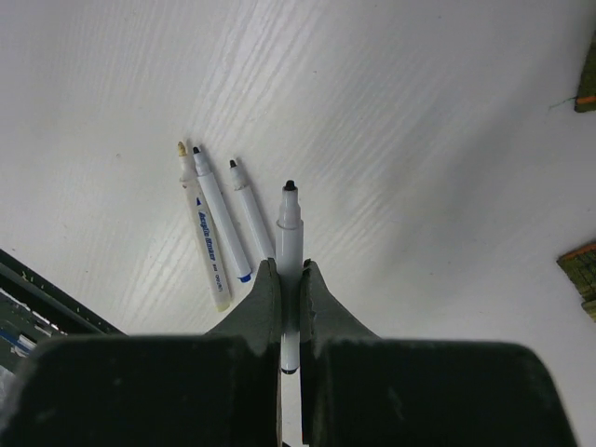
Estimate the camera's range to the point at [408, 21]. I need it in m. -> That's 0.148 metres.
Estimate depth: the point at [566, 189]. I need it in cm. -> 15.9 centimetres, roughly.
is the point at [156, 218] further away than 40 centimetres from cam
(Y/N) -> N
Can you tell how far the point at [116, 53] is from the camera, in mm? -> About 191 millimetres.
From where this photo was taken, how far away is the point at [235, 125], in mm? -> 190 millimetres, roughly.
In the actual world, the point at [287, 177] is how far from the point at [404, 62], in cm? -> Close to 7.8 centimetres.
